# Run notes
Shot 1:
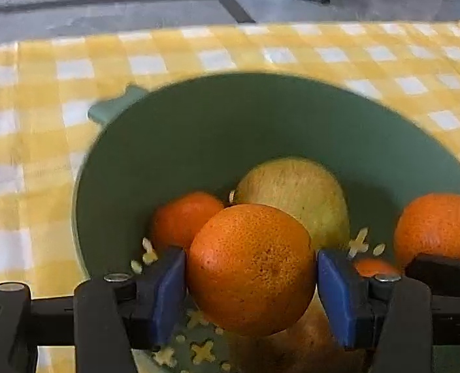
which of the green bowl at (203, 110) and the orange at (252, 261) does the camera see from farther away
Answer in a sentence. Measured from the camera, the farther of the green bowl at (203, 110) and the orange at (252, 261) is the green bowl.
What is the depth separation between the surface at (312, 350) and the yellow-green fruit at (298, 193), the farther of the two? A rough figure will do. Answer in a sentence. The distance from the camera to the yellow-green fruit at (298, 193) exceeds that to the surface at (312, 350) by 6cm.
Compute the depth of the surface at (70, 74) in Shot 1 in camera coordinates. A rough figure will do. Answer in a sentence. In camera coordinates, the surface at (70, 74) in Shot 1 has a depth of 37cm.
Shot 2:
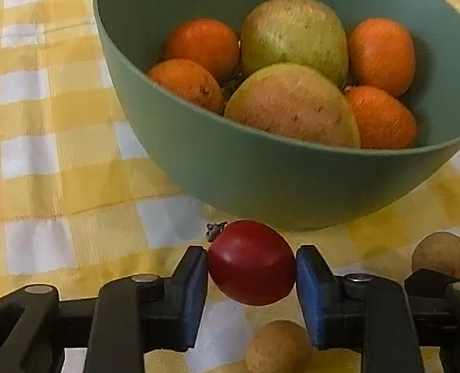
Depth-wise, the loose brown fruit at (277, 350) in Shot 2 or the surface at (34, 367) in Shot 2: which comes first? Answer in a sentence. Between the loose brown fruit at (277, 350) in Shot 2 and the surface at (34, 367) in Shot 2, the one more in the foreground is the surface at (34, 367) in Shot 2.
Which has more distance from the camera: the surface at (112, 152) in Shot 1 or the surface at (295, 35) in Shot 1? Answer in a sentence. Of the surface at (295, 35) in Shot 1 and the surface at (112, 152) in Shot 1, the camera is farther from the surface at (295, 35) in Shot 1.
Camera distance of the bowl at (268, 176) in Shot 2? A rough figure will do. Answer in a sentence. The z-distance from the camera to the bowl at (268, 176) in Shot 2 is 17cm.
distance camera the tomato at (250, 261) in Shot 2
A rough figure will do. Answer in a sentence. Relative to the camera, the tomato at (250, 261) in Shot 2 sits at a depth of 15cm.
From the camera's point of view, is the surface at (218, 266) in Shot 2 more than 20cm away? No
